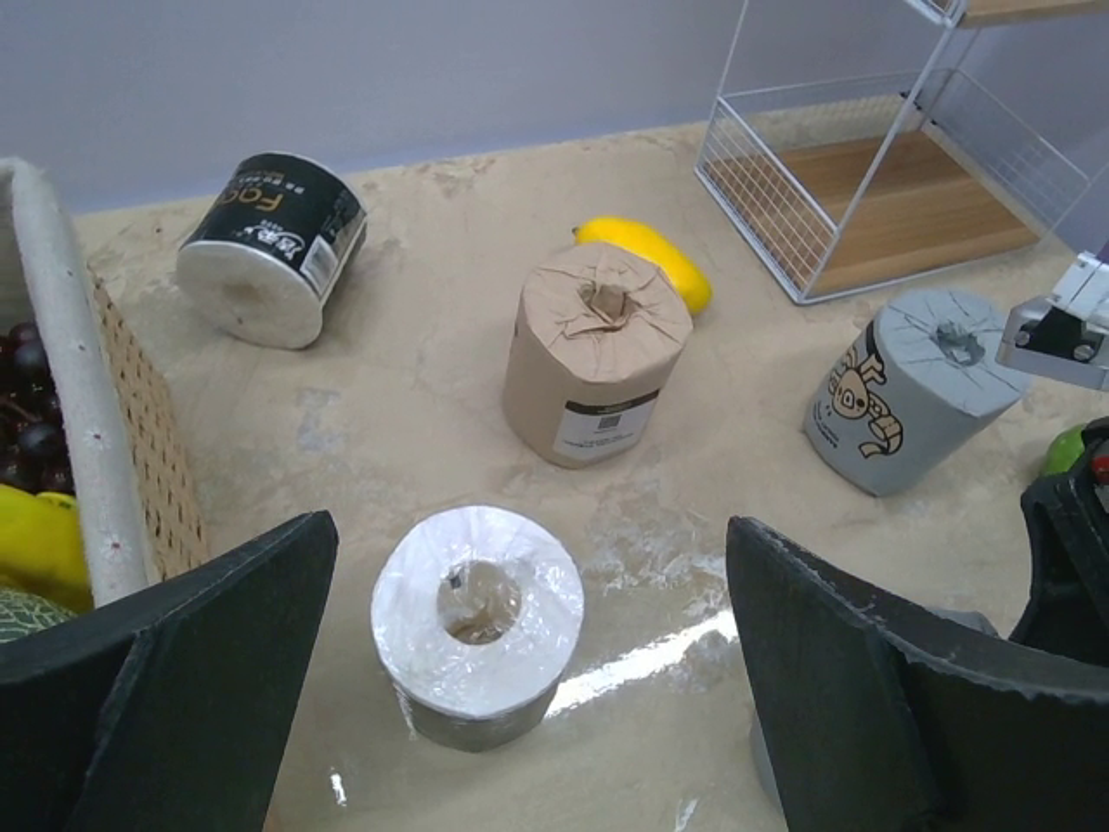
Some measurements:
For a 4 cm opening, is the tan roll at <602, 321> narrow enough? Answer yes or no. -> no
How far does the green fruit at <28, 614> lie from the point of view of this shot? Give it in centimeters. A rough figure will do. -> It's roughly 22 cm from the lens.
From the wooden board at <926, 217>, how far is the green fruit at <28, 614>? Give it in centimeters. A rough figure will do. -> Around 75 cm.
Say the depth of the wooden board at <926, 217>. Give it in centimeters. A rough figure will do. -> Roughly 67 cm.
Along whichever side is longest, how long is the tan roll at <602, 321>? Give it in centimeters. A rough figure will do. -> I'd say 15 cm.
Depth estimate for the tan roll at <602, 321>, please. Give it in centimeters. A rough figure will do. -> It's about 41 cm away.
